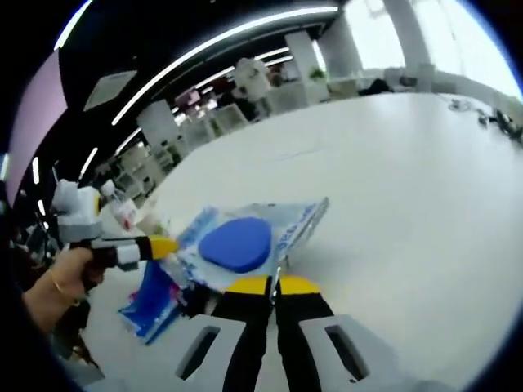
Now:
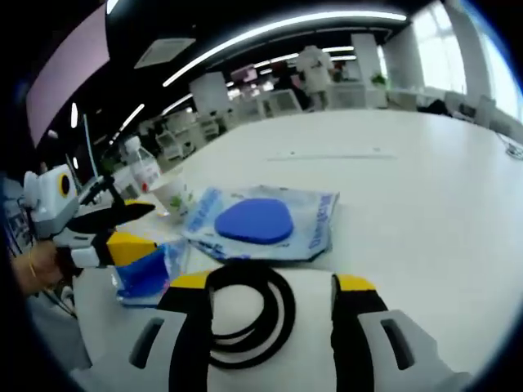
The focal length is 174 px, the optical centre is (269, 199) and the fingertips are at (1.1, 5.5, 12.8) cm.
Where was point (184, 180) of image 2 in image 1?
[161, 209]
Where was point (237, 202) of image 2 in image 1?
[219, 225]
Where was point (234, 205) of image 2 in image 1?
[216, 228]
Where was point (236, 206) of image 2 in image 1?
[217, 229]
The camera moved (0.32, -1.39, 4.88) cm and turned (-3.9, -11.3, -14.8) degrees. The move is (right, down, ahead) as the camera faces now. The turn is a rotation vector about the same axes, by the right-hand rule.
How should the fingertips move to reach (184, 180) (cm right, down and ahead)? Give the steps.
Same point in image 1: (161, 209)
Lens distortion: too large to triangulate
Depth ≈ 26.4 cm
Right of the camera ≈ -14.2 cm
Down from the camera ≈ -3.1 cm
From the fingertips = (right, down, depth) − fingertips = (-14.2, -3.1, 26.4) − (1.1, 5.5, 12.8) = (-15.3, -8.6, 13.6) cm
Would the fingertips close on that exact spot? no
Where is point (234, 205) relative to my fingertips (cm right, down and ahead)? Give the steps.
Same point in image 1: (216, 228)
Lens distortion: too large to triangulate
Depth ≈ 25.6 cm
Right of the camera = (x − centre x) × depth / focal length = (234 − 269) × 25.6 / 174 = -5.1 cm
Down from the camera = (y − centre y) × depth / focal length = (205 − 199) × 25.6 / 174 = 0.9 cm
From the fingertips = (right, down, depth) − fingertips = (-5.1, 0.9, 25.6) − (1.1, 5.5, 12.8) = (-6.2, -4.6, 12.8) cm
Would the fingertips close on that exact spot? no
